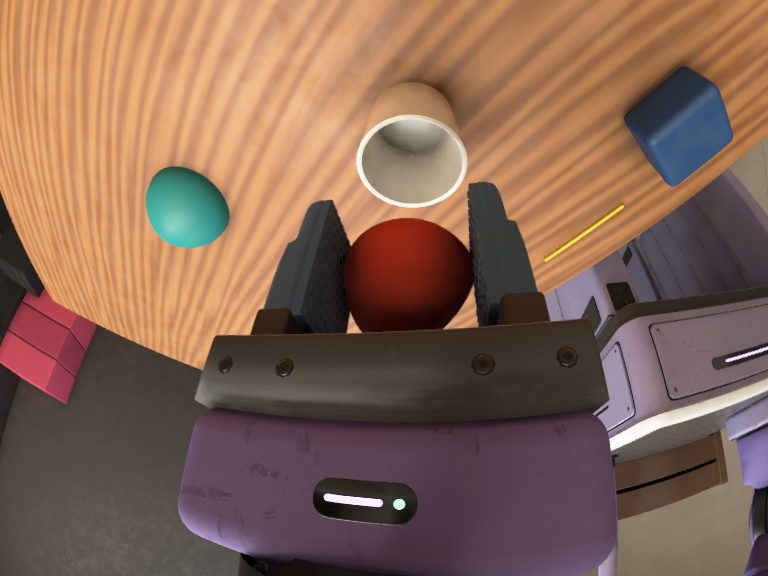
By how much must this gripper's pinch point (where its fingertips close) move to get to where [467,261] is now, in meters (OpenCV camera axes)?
(0.021, 0.015, -0.014)

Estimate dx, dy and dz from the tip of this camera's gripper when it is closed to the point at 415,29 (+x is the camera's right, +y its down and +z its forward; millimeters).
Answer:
(13, -154, 46)

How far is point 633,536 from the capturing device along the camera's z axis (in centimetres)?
164.1

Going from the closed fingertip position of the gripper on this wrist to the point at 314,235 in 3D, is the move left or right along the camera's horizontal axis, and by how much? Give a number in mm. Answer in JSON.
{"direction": "left", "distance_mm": 33}

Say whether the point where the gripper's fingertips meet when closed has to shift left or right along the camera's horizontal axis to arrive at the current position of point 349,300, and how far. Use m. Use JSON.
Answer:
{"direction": "left", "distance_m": 0.022}

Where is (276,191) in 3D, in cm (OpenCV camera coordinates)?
(-10.7, -9.6, 30.1)

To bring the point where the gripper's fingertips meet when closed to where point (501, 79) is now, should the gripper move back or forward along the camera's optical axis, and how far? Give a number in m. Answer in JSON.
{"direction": "forward", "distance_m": 0.069}

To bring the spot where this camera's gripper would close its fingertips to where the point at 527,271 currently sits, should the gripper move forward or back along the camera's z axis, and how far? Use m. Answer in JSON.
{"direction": "back", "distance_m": 0.049}

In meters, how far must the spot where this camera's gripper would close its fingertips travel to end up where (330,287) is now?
0.04

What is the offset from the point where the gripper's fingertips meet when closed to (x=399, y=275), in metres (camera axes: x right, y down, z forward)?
(-0.004, 0.021, -0.024)

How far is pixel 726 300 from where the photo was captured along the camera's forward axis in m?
0.26

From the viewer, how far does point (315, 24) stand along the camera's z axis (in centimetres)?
17.3

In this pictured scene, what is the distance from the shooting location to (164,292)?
47.2 centimetres

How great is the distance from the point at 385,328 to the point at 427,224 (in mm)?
40

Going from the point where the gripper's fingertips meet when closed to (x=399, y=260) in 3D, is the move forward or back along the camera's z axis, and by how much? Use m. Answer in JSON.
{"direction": "back", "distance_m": 0.023}

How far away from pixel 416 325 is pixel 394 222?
0.124 ft

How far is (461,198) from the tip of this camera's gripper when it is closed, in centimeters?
18.8

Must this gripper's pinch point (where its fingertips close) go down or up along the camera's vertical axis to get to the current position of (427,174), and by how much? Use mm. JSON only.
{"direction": "up", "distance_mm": 59}

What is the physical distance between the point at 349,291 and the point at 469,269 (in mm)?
44

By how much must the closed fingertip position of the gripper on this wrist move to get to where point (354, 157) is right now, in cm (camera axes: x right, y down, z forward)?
(-3.5, -8.9, 13.9)
